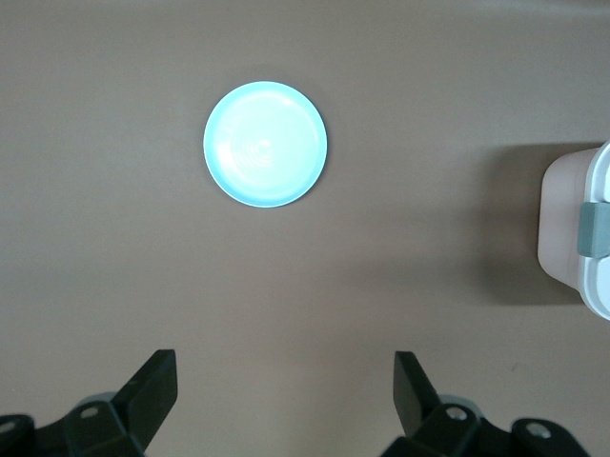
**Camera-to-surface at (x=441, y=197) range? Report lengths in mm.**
Roughly 578 millimeters

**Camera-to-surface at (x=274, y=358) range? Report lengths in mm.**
Roughly 620 millimeters

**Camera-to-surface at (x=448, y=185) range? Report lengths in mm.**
Roughly 575 millimeters

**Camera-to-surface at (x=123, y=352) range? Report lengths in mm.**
Roughly 623 millimeters

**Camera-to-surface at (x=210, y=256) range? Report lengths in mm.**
Roughly 597 millimeters

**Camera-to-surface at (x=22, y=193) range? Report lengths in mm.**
Roughly 588 millimeters

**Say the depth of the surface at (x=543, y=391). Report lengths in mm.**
Roughly 622 millimeters

